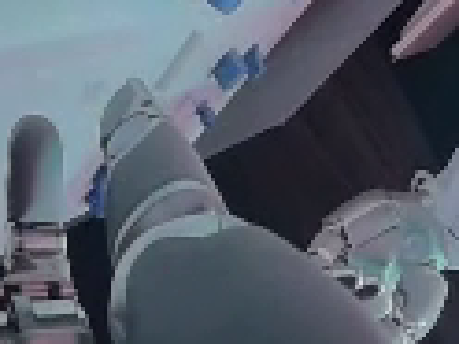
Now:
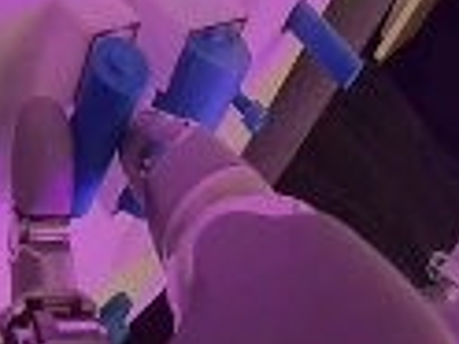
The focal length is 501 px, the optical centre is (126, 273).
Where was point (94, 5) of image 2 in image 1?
out of view
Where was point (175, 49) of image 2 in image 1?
out of view
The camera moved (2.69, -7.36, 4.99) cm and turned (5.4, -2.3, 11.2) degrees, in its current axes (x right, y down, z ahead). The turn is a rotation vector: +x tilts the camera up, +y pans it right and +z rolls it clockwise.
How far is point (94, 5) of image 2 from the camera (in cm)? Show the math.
In image 1: out of view, so can't triangulate
Estimated depth ≈ 11.6 cm
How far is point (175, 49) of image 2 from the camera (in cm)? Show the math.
In image 1: out of view, so can't triangulate
Estimated depth ≈ 13.2 cm
